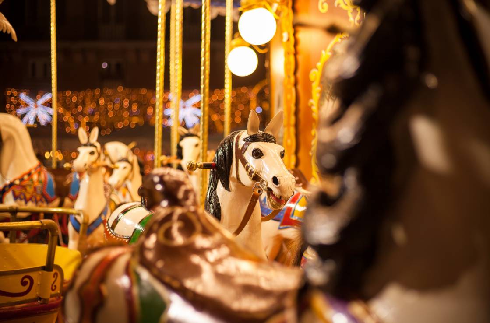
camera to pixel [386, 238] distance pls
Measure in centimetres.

approx. 174.0 cm

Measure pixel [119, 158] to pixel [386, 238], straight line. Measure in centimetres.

approx. 384.5 cm

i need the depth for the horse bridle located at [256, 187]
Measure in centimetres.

approx. 282.7 cm

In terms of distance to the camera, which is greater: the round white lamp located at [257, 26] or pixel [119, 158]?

pixel [119, 158]

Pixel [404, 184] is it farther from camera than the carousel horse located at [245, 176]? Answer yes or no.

no

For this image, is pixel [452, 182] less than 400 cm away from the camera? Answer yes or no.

yes

